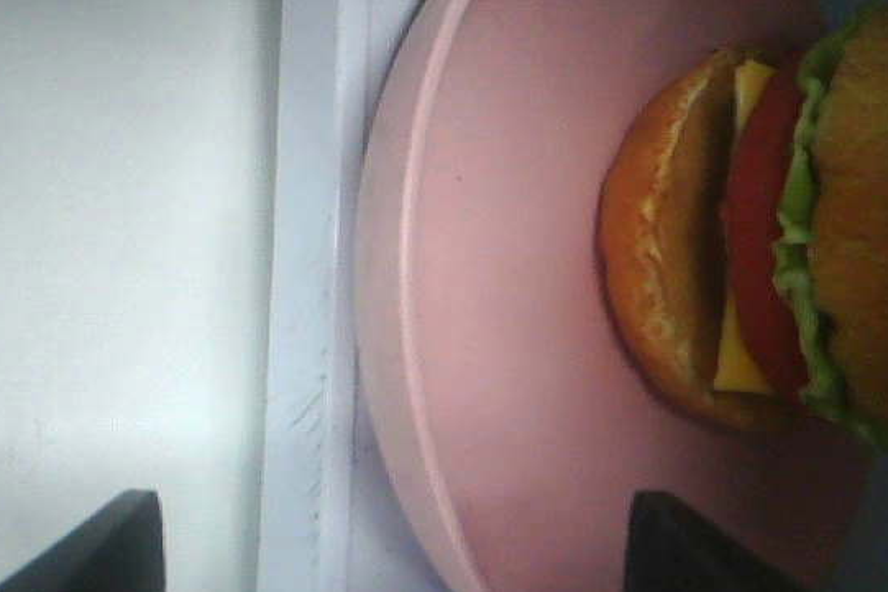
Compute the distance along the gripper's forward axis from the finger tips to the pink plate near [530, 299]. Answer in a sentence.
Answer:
The forward offset of the pink plate near [530, 299] from the gripper's fingertips along the gripper's pointing direction is 0.101 meters.
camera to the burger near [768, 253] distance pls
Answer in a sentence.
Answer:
From the lens, the burger near [768, 253] is about 0.195 meters away.
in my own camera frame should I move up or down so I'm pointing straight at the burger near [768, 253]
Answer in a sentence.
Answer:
In the camera picture, the vertical way to aim at the burger near [768, 253] is up.
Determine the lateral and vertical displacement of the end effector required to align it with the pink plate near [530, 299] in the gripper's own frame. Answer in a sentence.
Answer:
To line the gripper up with the pink plate near [530, 299], it should move 0.037 meters to the right and 0.004 meters up.
